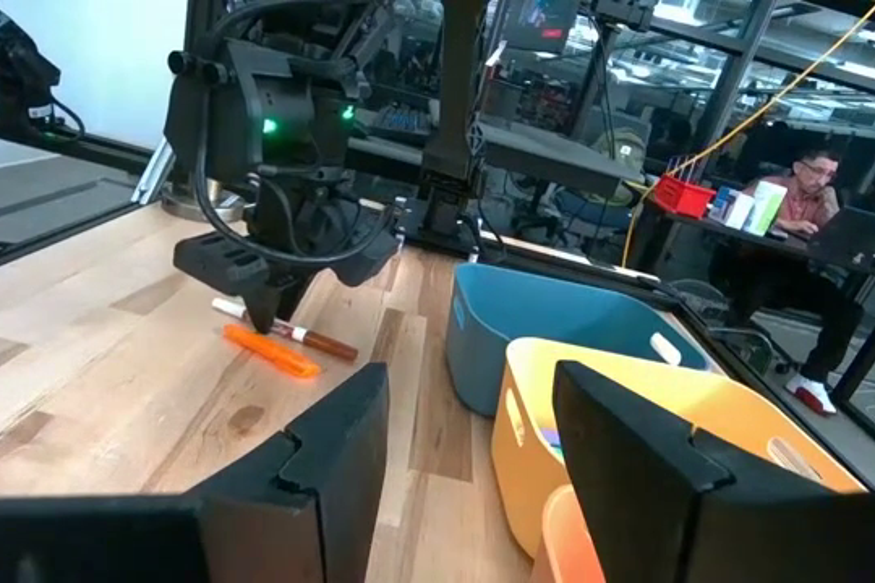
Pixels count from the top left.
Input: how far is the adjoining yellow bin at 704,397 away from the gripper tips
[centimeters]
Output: Approx. 35.0 cm.
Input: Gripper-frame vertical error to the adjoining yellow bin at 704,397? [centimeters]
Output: Down by 15.4 cm.
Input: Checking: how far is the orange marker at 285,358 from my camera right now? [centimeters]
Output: Approx. 40.2 cm.
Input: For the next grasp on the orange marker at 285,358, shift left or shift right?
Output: Left.
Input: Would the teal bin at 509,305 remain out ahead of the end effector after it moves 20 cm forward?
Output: Yes.
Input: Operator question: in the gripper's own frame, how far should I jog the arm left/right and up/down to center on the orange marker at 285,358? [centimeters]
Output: Left by 11.4 cm; down by 13.2 cm.
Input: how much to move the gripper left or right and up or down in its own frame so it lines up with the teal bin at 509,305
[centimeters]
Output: Right by 7.4 cm; down by 13.3 cm.
